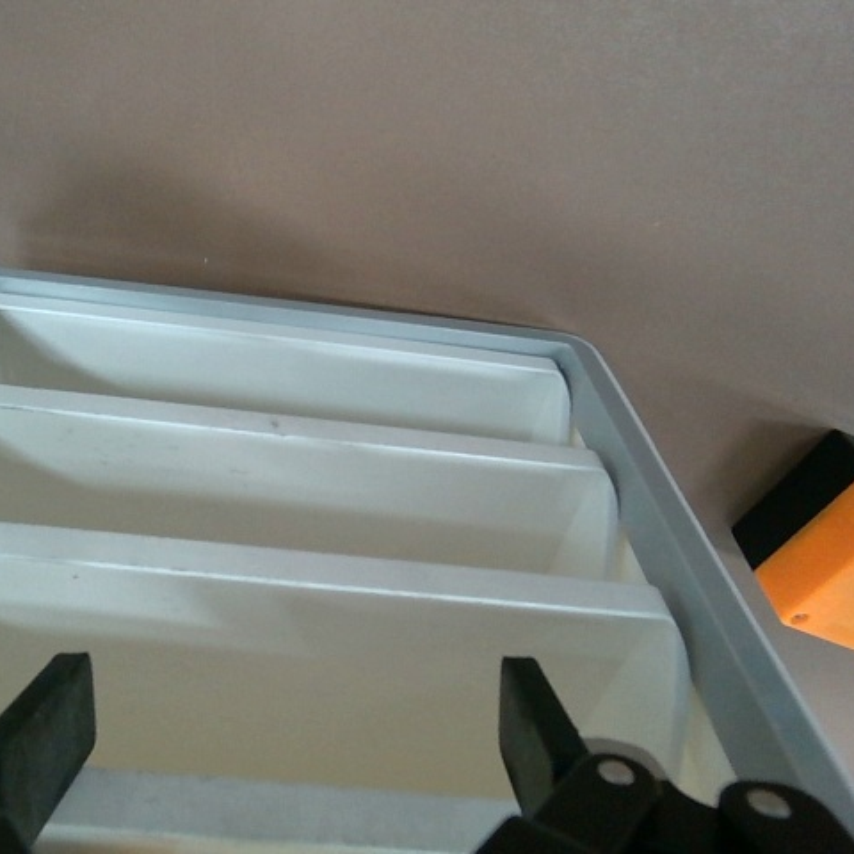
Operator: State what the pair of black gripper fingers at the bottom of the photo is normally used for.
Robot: They are used for grasping and holding objects.
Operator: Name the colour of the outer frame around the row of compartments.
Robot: Grey
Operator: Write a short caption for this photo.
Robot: Gripper over a white compartmented unit
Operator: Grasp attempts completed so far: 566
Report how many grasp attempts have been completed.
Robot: 566 grasp attempts have been completed.
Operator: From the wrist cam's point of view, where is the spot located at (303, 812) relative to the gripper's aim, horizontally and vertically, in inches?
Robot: 0.1 inches to the right, then 0.6 inches down.
